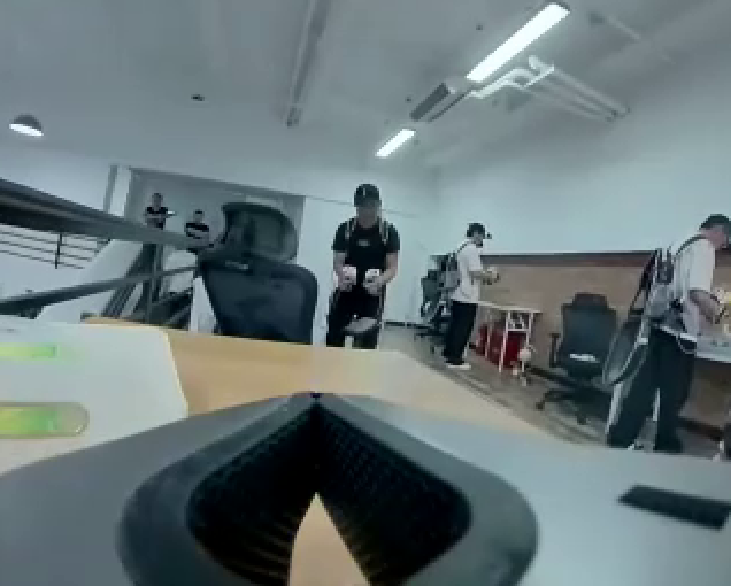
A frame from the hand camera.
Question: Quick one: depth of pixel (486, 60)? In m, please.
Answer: approximately 2.35 m

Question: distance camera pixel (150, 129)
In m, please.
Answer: approximately 4.24 m

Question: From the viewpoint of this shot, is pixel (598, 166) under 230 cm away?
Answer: no

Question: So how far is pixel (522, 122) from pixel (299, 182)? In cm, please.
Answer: approximately 330 cm

